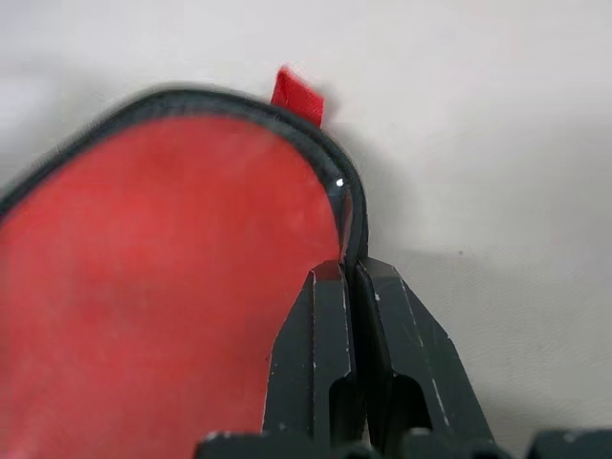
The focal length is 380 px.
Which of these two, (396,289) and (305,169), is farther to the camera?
(305,169)

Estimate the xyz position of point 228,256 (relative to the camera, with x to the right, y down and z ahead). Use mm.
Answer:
(-22, 8, 116)

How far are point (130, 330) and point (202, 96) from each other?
3.67 inches

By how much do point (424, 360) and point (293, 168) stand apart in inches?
3.02

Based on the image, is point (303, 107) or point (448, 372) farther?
point (303, 107)

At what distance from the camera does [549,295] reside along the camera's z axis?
10.1cm

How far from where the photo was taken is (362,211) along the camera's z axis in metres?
0.106

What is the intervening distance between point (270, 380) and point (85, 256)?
106 mm

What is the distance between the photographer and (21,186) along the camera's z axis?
0.553 ft

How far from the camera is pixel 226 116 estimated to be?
142 millimetres

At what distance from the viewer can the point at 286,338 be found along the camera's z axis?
0.220ft

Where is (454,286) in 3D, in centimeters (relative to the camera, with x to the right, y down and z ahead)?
(4.4, 1.7, 10.9)

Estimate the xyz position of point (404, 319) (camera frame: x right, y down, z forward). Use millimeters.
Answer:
(19, 17, 69)

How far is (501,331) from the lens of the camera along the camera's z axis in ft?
0.330

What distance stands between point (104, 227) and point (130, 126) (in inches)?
1.85

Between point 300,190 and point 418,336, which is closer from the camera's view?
point 418,336

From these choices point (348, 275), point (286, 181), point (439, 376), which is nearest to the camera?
point (439, 376)

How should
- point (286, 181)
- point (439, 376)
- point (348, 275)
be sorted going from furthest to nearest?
point (286, 181)
point (348, 275)
point (439, 376)

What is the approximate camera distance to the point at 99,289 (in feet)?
0.418

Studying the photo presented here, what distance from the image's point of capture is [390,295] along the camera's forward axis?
0.073 meters

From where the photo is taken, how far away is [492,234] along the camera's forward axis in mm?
112

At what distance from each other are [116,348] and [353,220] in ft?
0.266

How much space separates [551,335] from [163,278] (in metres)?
0.112
